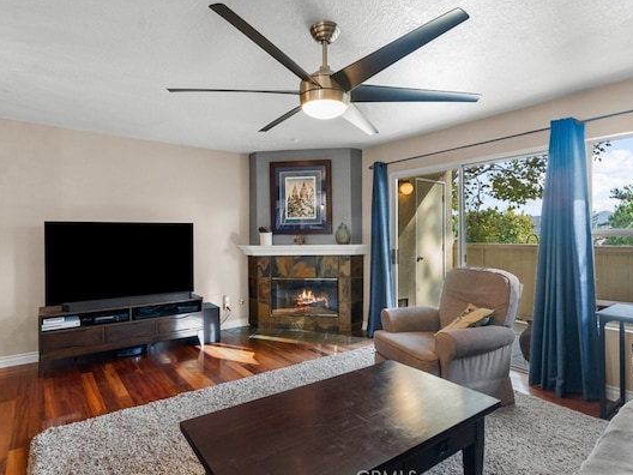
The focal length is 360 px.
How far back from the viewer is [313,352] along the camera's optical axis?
3.88m

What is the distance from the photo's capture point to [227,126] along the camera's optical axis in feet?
12.0

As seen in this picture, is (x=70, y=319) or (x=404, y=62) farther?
(x=70, y=319)

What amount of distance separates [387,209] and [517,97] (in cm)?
184

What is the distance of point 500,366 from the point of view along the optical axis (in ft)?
8.60

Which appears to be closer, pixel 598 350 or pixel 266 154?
pixel 598 350

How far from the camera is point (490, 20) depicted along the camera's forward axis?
75.5 inches

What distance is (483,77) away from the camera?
2.61 metres

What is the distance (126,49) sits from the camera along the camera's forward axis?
6.91 feet

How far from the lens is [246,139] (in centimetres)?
418

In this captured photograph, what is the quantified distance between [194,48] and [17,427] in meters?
2.69

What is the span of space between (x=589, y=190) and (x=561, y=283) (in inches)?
31.5

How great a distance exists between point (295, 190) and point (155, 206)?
174 centimetres

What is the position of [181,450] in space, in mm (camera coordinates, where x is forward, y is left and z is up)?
(2062, 777, -1221)

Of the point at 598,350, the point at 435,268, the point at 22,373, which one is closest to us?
the point at 598,350

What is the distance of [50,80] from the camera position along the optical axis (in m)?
2.51

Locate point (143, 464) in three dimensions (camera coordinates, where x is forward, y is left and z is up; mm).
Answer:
(1925, 934, -1221)

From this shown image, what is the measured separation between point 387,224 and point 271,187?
160 centimetres

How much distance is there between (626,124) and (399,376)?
2.55 meters

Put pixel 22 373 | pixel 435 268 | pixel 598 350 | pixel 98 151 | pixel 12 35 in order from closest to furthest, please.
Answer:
pixel 12 35
pixel 598 350
pixel 22 373
pixel 98 151
pixel 435 268

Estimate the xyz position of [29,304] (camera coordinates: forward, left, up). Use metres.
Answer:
(3.49, 2.86, -0.66)

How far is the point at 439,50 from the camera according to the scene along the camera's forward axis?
2223 mm
